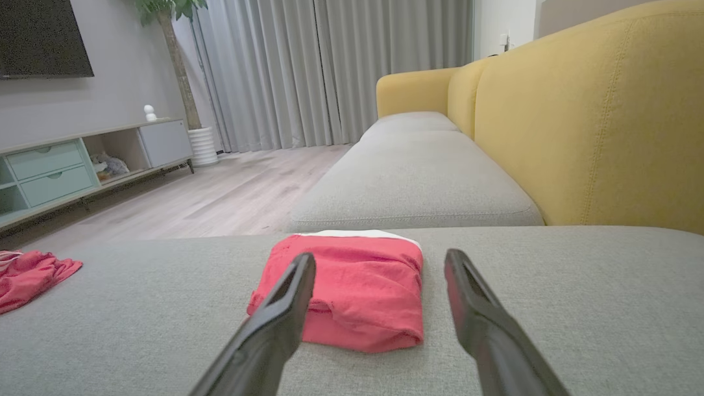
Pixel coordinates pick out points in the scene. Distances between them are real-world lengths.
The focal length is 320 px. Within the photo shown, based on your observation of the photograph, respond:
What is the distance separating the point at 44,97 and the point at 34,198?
32.42 inches

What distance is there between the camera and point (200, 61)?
3.91m

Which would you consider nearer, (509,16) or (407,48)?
(509,16)

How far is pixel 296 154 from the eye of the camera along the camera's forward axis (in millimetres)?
3602

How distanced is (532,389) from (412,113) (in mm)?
2687

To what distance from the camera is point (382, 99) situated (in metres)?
2.89

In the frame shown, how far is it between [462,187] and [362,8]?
3.40 m

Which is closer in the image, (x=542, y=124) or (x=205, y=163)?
(x=542, y=124)

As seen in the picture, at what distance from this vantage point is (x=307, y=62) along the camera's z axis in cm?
375.1

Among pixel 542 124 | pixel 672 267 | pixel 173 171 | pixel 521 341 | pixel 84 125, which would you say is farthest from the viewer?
pixel 173 171

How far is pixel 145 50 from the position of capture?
3110mm

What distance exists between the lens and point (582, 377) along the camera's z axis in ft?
0.64

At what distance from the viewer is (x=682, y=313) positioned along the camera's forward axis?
0.24 m

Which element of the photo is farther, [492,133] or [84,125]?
[84,125]

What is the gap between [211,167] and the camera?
333.2 centimetres

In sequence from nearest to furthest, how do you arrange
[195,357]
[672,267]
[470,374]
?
1. [470,374]
2. [195,357]
3. [672,267]

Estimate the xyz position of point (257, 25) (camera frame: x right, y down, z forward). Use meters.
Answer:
(-0.999, -1.834, 3.717)

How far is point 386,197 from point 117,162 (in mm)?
2622

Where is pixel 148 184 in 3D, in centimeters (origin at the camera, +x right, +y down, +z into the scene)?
(-175.7, -10.7, 290.6)

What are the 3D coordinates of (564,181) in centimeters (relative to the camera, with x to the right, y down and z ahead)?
(40.4, -3.3, 58.4)

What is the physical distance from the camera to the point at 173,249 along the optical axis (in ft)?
1.69

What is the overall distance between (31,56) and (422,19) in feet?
10.40

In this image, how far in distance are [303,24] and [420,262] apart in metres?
3.87
